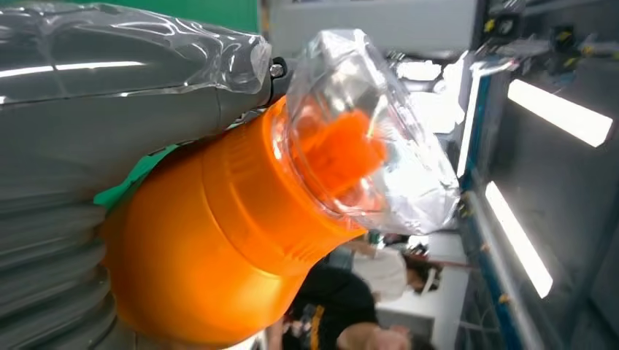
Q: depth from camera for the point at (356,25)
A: I'd say 55.9 inches.
